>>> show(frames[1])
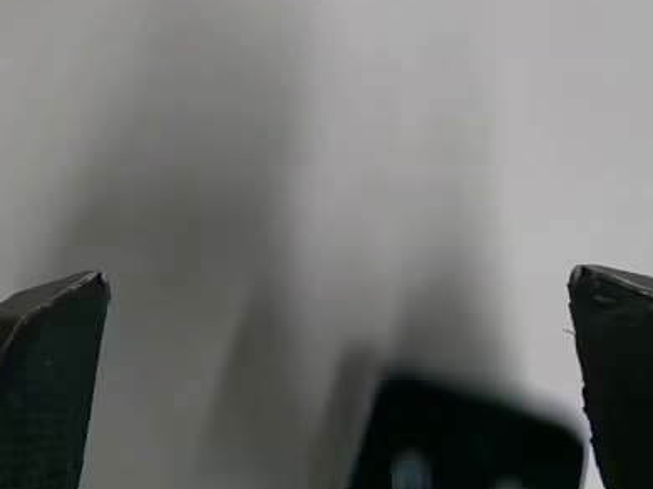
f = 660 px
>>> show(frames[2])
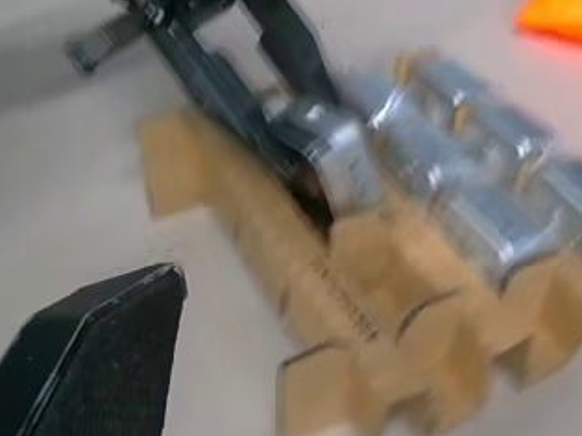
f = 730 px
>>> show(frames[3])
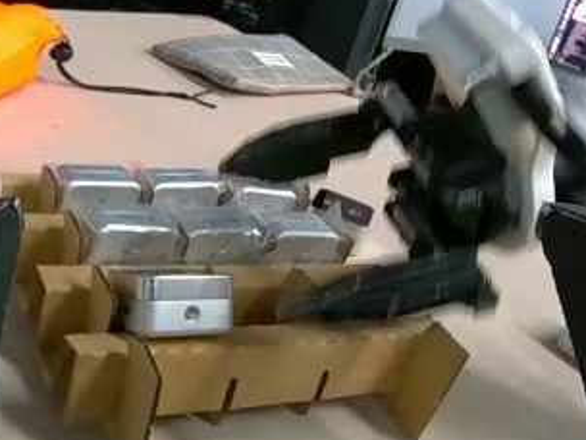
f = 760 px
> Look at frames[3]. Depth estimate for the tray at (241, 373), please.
30.1 cm
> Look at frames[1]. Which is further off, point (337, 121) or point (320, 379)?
point (337, 121)
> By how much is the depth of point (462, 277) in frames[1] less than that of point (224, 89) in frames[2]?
12.2 cm
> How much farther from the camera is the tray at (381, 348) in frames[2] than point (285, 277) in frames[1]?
8.7 cm
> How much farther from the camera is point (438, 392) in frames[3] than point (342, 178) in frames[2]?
5.9 cm
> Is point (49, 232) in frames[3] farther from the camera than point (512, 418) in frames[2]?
yes
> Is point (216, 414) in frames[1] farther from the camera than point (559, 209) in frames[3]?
yes
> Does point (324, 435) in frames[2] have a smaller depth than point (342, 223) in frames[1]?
no
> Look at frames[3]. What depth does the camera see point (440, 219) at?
31.6 cm
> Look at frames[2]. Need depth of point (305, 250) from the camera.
28.0 cm
